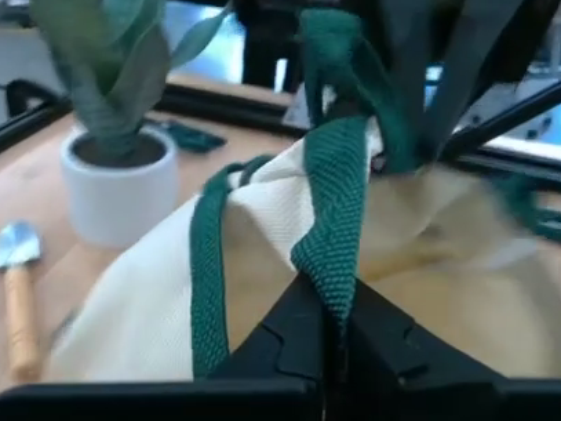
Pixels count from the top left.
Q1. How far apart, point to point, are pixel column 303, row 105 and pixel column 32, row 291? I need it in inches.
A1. ~17.4 inches

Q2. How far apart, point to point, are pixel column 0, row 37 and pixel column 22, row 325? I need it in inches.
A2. ~158.5 inches

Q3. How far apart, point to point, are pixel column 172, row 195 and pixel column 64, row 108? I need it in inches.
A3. ~11.1 inches

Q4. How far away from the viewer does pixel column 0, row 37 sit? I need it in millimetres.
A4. ~3444 millimetres

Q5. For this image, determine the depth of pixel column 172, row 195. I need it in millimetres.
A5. ~397 millimetres

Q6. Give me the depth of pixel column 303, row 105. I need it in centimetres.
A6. ~64.5 centimetres

